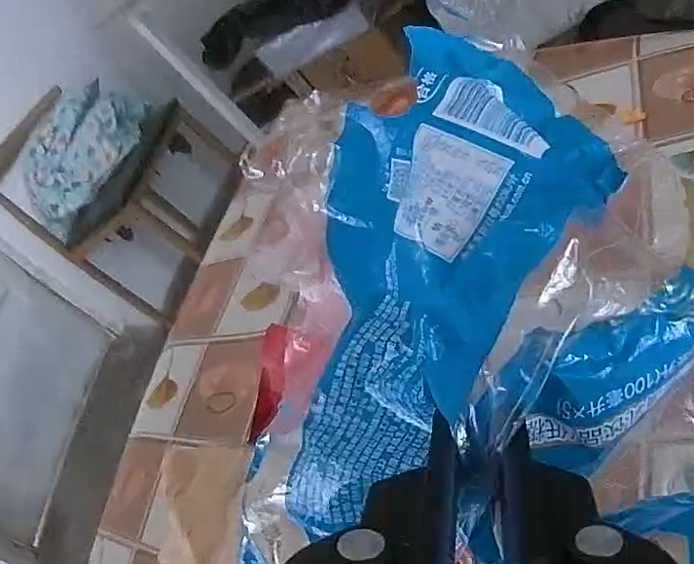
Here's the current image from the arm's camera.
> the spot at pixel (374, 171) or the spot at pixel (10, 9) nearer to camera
the spot at pixel (374, 171)
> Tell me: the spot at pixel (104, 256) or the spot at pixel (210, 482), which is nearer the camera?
the spot at pixel (210, 482)
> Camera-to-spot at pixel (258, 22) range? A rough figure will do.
~4 ft
